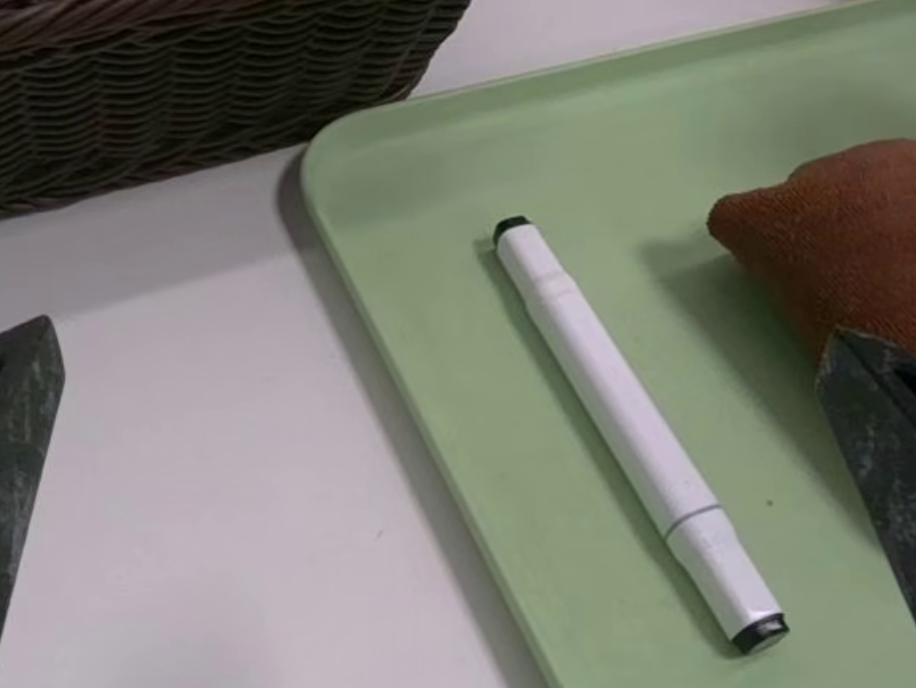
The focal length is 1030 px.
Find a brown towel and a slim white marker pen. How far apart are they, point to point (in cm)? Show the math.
Brown towel: pixel (891, 250), depth: about 28.4 cm
Slim white marker pen: pixel (686, 512), depth: about 27.3 cm
Gap in the image plane: about 9.4 cm
Depth gap = 28.4 - 27.3 = 1.1 cm
Straight-line distance = sqrt(gap in the image plane^2 + depth gap^2) = sqrt(9.4^2 + 1.1^2) = 9.5 cm
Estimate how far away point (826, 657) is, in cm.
26.6
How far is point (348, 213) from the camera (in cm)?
34.8
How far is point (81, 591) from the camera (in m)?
0.270
